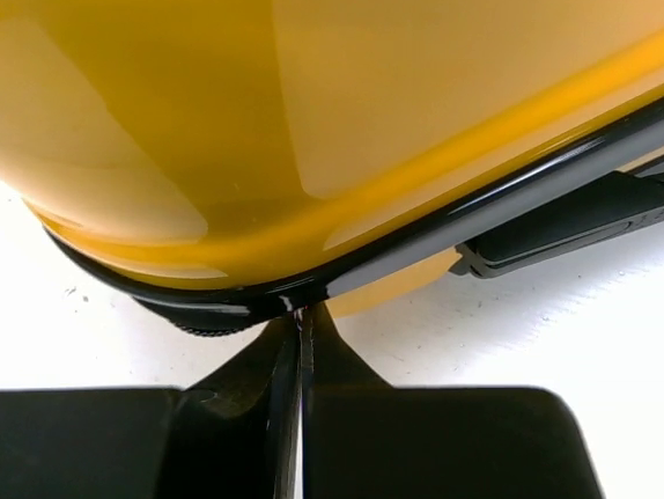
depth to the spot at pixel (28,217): 27.8 cm
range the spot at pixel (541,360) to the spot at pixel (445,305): 4.6 cm
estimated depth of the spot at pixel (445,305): 21.3 cm
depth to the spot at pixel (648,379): 18.9 cm
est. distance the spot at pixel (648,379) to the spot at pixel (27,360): 30.2 cm
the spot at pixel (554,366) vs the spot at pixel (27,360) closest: the spot at pixel (554,366)
